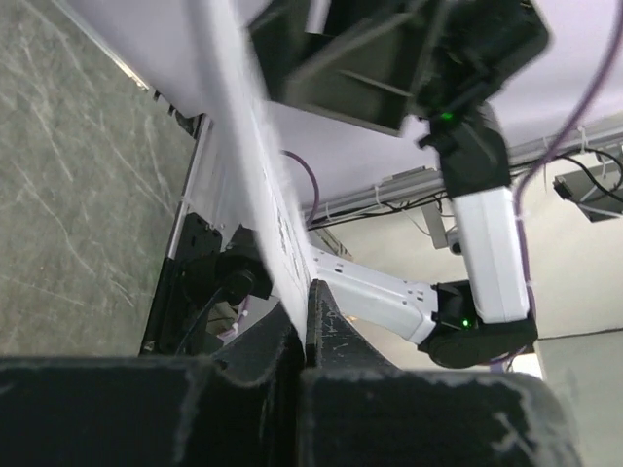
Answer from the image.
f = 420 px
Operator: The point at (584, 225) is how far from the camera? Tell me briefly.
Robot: 1.296 m.
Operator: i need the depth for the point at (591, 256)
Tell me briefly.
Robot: Around 1.492 m.
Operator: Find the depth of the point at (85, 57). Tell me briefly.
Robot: Looks like 0.510 m.
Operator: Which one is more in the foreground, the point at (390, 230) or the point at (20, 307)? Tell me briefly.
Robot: Looks like the point at (20, 307).
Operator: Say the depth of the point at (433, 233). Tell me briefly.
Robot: 0.877 m or so.
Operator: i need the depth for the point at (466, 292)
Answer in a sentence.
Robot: It's roughly 0.512 m from the lens.
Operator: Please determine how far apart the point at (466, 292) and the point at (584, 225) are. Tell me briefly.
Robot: About 1.042 m apart.
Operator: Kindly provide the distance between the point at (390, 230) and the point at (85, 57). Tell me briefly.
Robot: Around 0.801 m.
